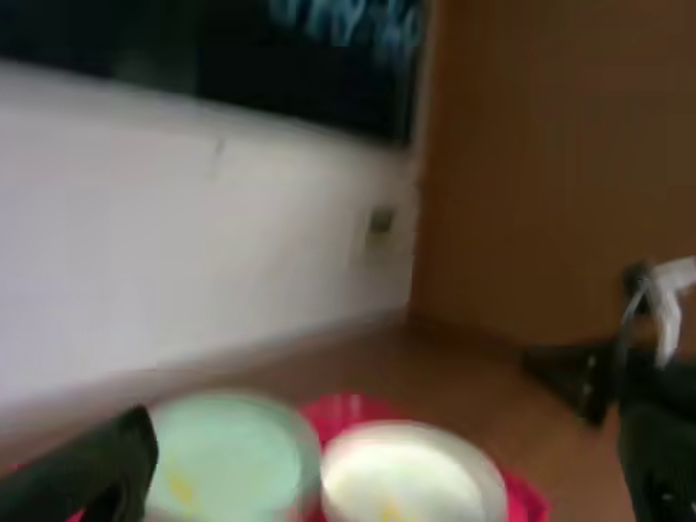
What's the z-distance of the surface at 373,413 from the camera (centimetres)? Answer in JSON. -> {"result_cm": 63.3}
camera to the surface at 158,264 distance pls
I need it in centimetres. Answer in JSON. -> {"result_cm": 69.7}
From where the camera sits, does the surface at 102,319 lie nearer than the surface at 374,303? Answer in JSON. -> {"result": true}
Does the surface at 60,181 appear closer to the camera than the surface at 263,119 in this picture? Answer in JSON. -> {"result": true}
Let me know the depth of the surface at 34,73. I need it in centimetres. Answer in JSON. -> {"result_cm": 55.5}
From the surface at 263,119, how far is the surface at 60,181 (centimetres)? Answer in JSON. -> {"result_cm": 31.0}
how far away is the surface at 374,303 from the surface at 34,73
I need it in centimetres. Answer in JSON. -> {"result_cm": 72.9}
